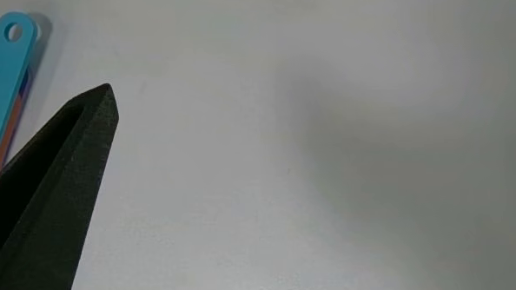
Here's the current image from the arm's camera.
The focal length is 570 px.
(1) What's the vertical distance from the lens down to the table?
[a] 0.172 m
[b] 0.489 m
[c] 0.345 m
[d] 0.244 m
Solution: [d] 0.244 m
